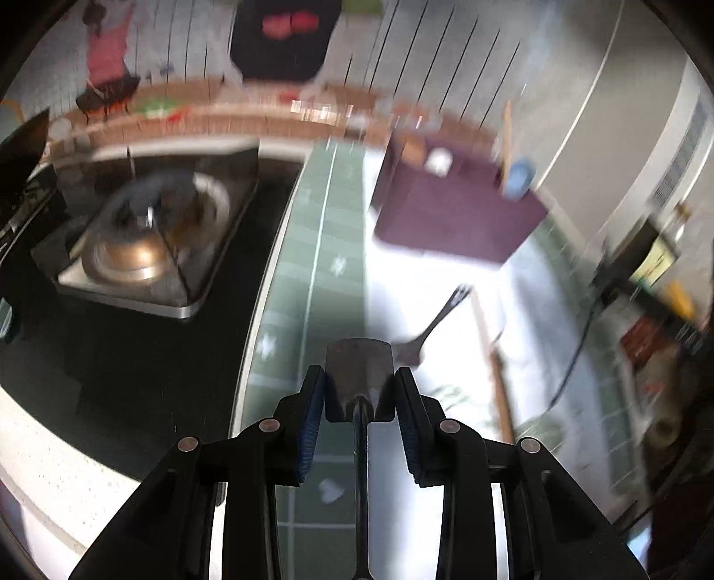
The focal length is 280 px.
proximity winner pixel <416, 506> vs the metal spatula at <359, 379>:
The metal spatula at <359, 379>
depth reading for the metal fork at <435, 321>:
24.6 centimetres
distance from camera to the purple utensil holder at <455, 210>:
24.0 centimetres
